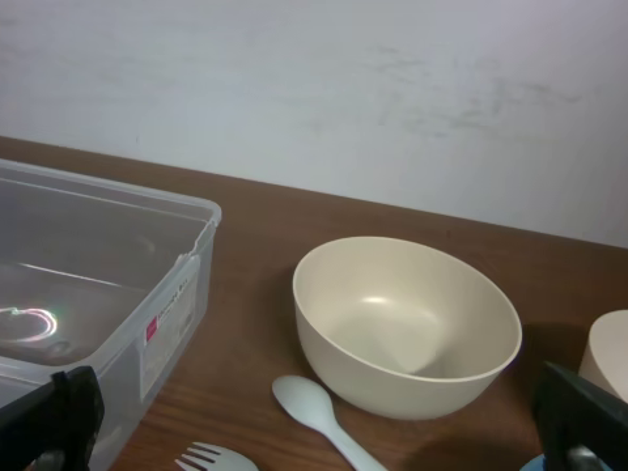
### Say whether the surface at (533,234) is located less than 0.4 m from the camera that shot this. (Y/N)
N

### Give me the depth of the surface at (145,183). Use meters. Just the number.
0.59

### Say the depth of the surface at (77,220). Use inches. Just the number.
14

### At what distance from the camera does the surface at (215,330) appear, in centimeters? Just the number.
35

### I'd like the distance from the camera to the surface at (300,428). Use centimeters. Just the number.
28

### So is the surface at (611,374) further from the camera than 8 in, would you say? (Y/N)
Y

